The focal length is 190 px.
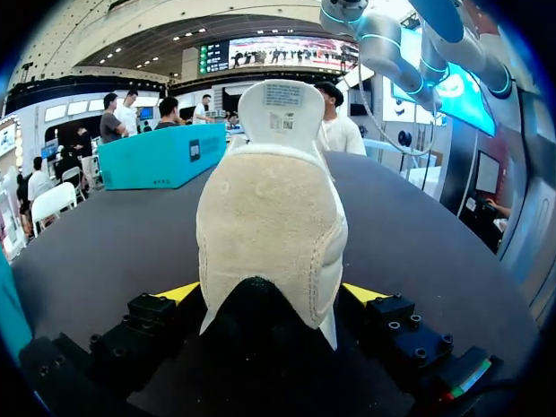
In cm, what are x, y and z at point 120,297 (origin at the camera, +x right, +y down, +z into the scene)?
(-14.8, 8.2, 11.7)

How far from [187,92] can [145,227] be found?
8.097 meters

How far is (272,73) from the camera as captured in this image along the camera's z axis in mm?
5681

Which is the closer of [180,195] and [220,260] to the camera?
[220,260]

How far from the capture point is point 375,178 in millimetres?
499

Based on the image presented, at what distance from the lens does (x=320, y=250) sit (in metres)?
0.064

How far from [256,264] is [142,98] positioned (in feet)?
27.174

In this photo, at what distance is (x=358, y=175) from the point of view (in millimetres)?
510

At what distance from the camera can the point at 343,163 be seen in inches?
25.52

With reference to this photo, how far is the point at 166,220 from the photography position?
0.830 ft

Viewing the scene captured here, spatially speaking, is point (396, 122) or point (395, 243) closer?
point (395, 243)

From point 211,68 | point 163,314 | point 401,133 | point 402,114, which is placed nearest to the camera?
point 163,314

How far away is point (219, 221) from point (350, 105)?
21.432ft

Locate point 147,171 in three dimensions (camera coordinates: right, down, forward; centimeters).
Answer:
(-30.9, -9.0, 36.9)

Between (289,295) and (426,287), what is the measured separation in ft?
0.577

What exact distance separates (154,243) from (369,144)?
7.246 ft

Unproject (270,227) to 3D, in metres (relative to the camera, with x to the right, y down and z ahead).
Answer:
(-0.002, 0.006, 0.061)

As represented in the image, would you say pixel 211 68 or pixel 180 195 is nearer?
pixel 180 195

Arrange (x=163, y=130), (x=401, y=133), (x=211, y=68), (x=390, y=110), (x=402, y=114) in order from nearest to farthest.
(x=163, y=130) < (x=401, y=133) < (x=402, y=114) < (x=390, y=110) < (x=211, y=68)

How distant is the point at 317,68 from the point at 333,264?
730.0 centimetres

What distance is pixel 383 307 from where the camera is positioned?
0.205ft

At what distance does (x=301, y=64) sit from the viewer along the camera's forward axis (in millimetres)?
5058

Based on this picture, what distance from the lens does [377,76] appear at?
3704 mm
